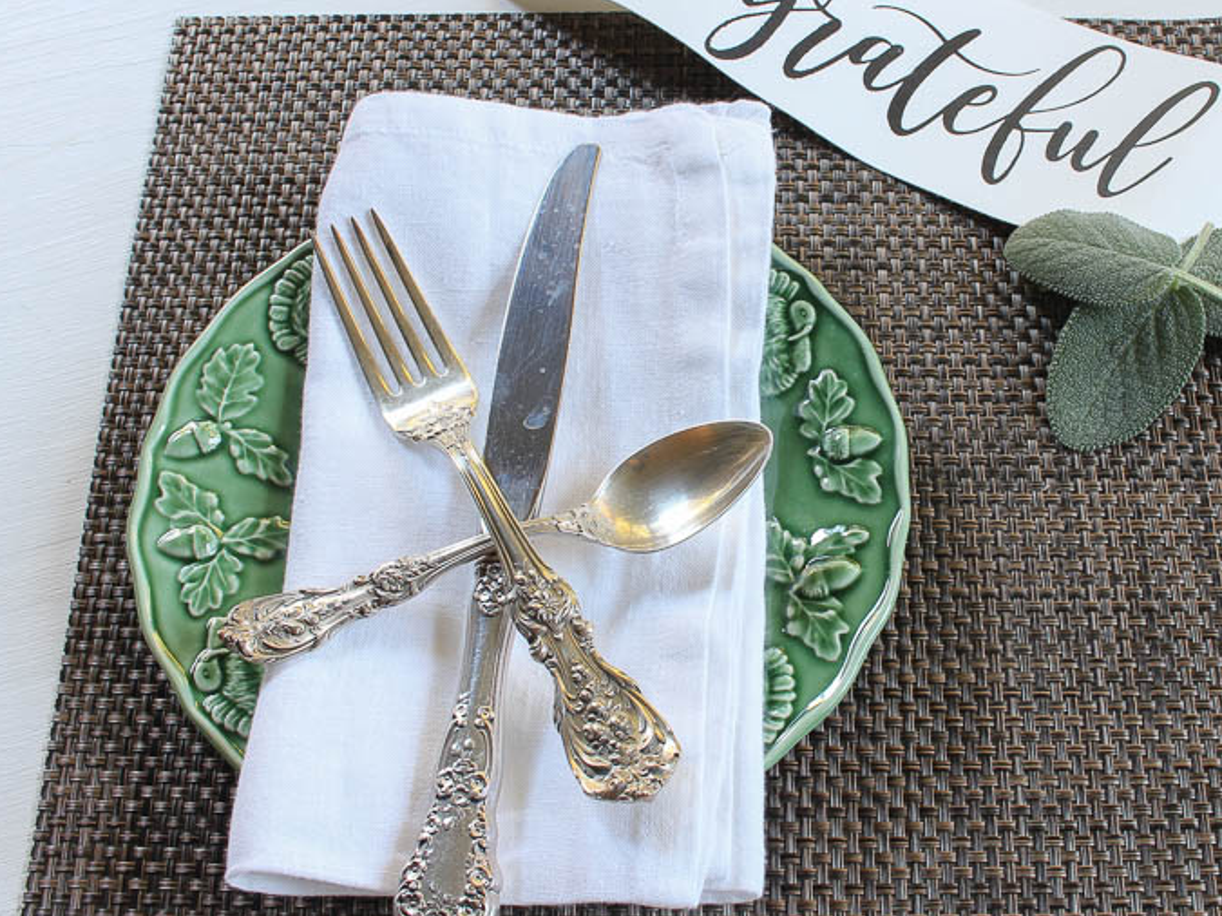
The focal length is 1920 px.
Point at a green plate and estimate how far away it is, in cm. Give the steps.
Position in the image: (257, 444)
Endpoints: (138, 498), (904, 498)
Apparent size = 904 - 138 = 766 px
Actual size ~ 21.6 cm
Distance = focal length * actual size / apparent size = 1920 * 21.6 / 766 = 54.1 cm
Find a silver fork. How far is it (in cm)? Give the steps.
Position in the image: (527, 583)
Endpoints: (375, 219), (592, 795)
Apparent size = sqrt((592 - 375)**2 + (795 - 219)**2) = 616 px
Actual size ~ 15.9 cm
Distance = focal length * actual size / apparent size = 1920 * 15.9 / 616 = 49.6 cm
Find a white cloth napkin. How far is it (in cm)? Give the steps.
Position in the image: (417, 502)
Endpoints: (504, 898), (591, 122)
Apparent size = sqrt((591 - 504)**2 + (898 - 122)**2) = 781 px
Actual size ~ 21.3 cm
Distance = focal length * actual size / apparent size = 1920 * 21.3 / 781 = 52.4 cm
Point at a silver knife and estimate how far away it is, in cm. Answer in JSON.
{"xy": [520, 471], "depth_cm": 52.3}
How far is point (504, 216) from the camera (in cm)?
56.8
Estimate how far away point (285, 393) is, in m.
0.56
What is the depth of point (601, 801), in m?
0.49
